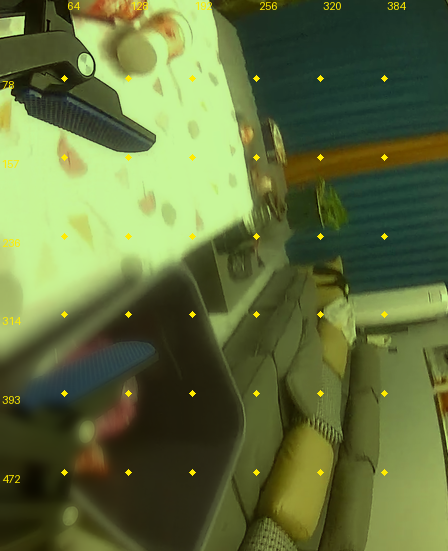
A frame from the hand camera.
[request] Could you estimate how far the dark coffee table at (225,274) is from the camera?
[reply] Roughly 107.5 centimetres
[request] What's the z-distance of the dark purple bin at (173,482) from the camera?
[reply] Roughly 31.1 centimetres
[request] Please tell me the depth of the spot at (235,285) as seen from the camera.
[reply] Roughly 113.7 centimetres
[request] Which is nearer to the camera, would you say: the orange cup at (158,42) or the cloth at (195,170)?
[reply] The orange cup
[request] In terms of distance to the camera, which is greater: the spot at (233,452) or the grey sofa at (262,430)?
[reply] The grey sofa at (262,430)
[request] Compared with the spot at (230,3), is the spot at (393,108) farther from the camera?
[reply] Yes
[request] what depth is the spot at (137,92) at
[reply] Roughly 32.3 centimetres
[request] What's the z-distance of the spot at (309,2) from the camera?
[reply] Roughly 233.7 centimetres
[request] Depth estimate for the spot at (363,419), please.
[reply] Roughly 188.2 centimetres
